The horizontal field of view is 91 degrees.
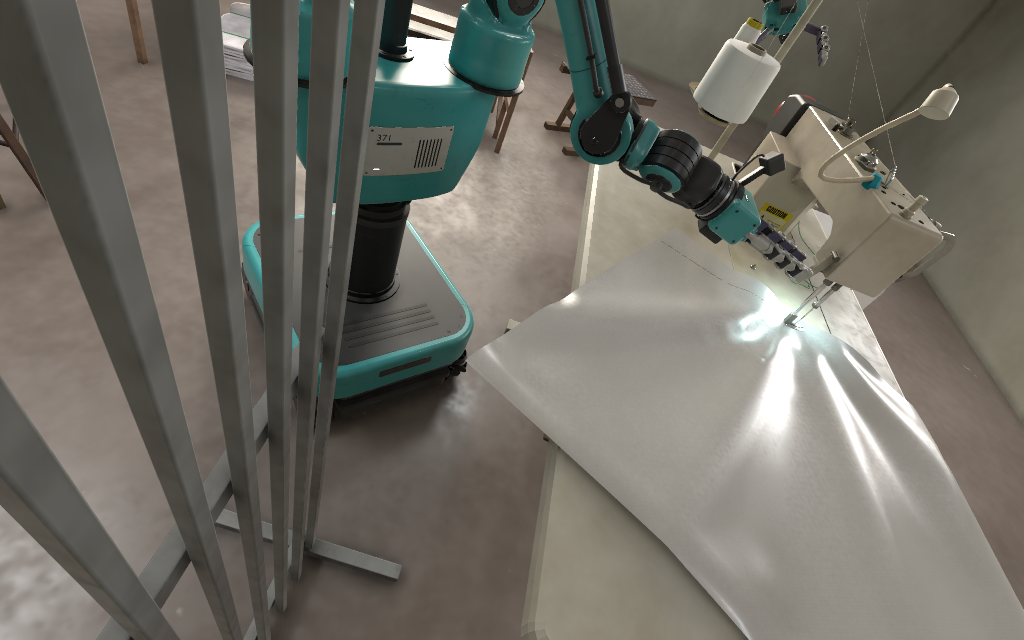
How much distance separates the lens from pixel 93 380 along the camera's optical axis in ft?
3.797

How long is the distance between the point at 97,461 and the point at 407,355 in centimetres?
67.3

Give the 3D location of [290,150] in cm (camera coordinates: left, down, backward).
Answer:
(12.3, -9.4, -27.7)

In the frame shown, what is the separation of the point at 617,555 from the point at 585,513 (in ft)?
0.152

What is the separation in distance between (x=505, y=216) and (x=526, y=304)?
1.670 ft

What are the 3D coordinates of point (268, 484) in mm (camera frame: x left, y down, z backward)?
(550, 372, -1131)

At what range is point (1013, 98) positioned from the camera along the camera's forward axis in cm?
304.7

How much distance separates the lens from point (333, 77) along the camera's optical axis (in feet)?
0.981

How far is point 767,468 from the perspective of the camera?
0.600 meters

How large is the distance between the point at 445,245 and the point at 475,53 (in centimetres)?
99.7

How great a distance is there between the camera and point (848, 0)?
3590 mm

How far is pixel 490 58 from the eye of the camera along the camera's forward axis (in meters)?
0.922

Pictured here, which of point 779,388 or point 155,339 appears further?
point 779,388

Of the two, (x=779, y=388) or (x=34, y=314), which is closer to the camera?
(x=779, y=388)

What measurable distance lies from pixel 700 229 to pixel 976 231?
3360mm

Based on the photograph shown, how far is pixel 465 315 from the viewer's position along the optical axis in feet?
4.400

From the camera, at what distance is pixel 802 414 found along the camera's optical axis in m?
0.692

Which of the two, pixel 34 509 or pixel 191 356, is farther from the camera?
pixel 191 356

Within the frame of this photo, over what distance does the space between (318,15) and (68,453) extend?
1.210 m

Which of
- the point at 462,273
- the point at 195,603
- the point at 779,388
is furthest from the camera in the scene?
the point at 462,273

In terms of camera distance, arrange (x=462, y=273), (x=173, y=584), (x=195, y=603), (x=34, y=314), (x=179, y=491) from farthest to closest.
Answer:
(x=462, y=273)
(x=34, y=314)
(x=195, y=603)
(x=173, y=584)
(x=179, y=491)

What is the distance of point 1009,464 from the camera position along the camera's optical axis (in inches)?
83.55

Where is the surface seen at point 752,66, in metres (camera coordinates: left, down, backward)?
(-0.393, -0.414, -0.818)
